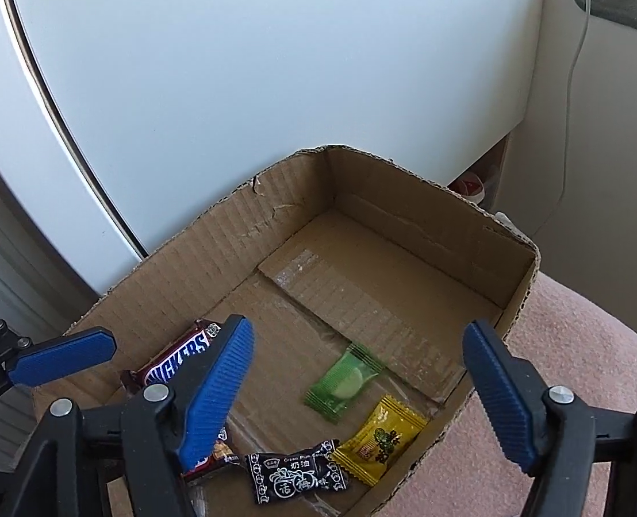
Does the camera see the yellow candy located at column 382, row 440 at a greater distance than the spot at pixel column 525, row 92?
no
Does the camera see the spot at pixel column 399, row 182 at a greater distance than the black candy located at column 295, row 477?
yes
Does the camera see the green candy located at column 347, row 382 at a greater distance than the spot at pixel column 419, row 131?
no
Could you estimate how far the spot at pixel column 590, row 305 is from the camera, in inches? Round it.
7 in
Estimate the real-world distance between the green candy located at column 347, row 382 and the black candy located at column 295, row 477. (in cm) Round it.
6 cm
